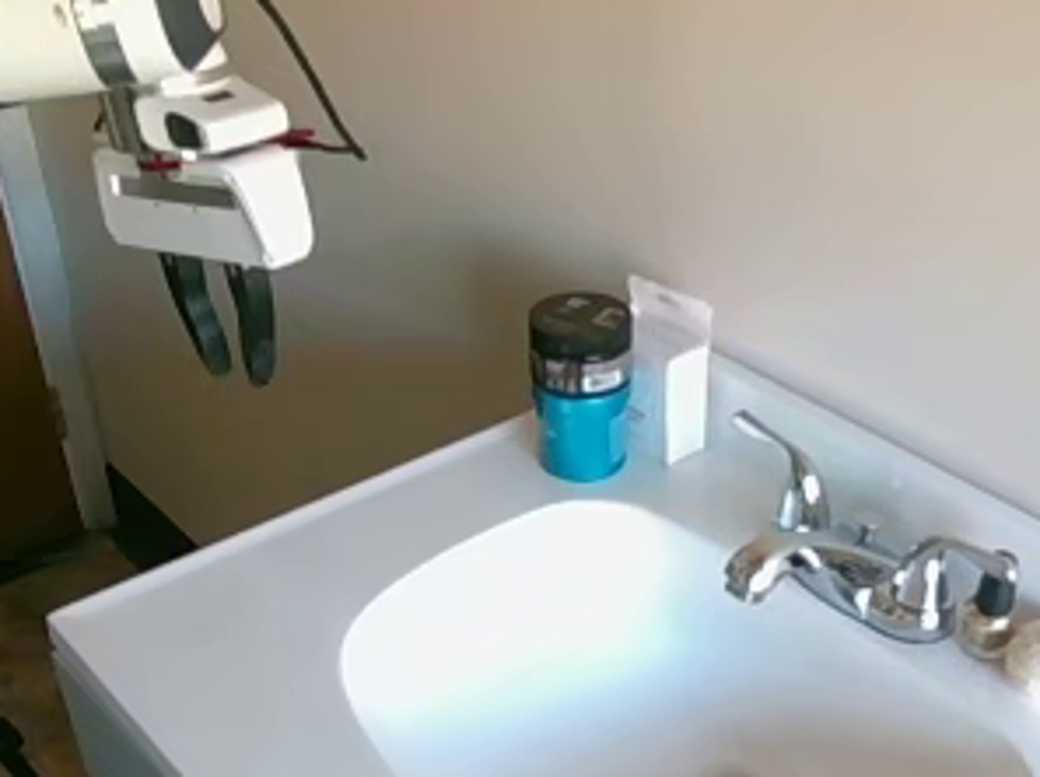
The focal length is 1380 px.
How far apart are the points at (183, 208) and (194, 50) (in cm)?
15.2
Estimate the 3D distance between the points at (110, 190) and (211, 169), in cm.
15.1
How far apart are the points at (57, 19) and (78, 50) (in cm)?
1.9
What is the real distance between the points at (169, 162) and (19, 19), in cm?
15.6
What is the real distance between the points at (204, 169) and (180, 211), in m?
0.068
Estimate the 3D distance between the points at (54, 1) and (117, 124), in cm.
13.3
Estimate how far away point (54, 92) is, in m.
0.815
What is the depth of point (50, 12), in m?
0.776
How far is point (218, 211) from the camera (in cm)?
92.1
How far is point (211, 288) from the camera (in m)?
1.010
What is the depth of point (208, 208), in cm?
92.7
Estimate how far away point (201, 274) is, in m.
1.001
